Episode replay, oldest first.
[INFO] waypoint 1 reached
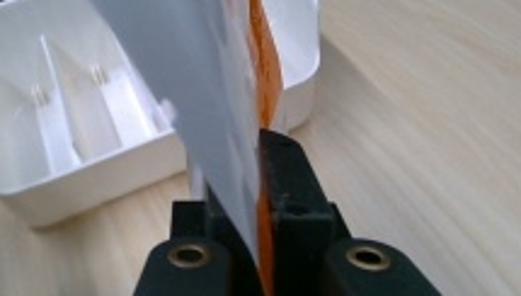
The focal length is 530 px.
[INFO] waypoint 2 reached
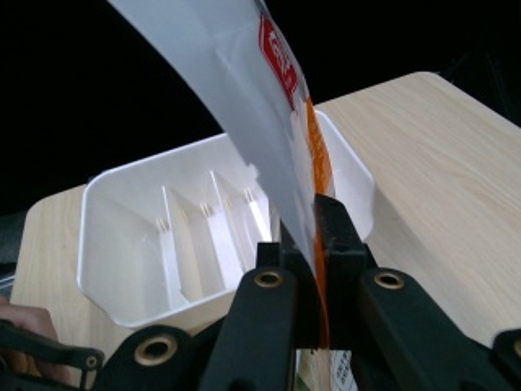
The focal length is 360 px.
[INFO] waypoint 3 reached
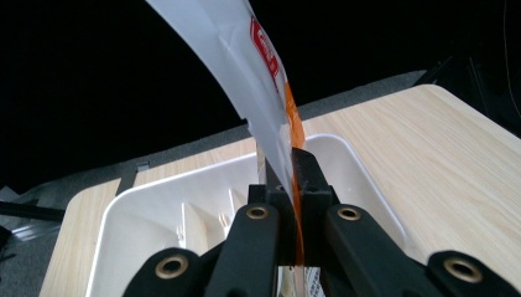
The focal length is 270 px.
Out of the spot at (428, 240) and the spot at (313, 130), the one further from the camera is the spot at (313, 130).
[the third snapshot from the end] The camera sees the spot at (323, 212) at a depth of 7.9 cm.
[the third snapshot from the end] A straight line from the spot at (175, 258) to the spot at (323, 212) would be 2.3 cm long.
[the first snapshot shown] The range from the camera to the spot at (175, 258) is 7.2 cm.
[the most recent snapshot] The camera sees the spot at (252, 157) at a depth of 26.2 cm.
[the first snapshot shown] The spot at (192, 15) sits 7.1 cm from the camera.
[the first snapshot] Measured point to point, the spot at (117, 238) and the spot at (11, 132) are 13.3 cm apart.
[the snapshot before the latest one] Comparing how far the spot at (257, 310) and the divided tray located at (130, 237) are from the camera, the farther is the divided tray located at (130, 237).
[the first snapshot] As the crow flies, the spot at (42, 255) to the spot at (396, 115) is 25.6 cm.
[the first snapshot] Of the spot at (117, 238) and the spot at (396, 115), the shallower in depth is the spot at (117, 238).
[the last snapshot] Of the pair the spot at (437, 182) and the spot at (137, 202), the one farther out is the spot at (437, 182).
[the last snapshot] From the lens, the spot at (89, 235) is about 34.4 cm away.
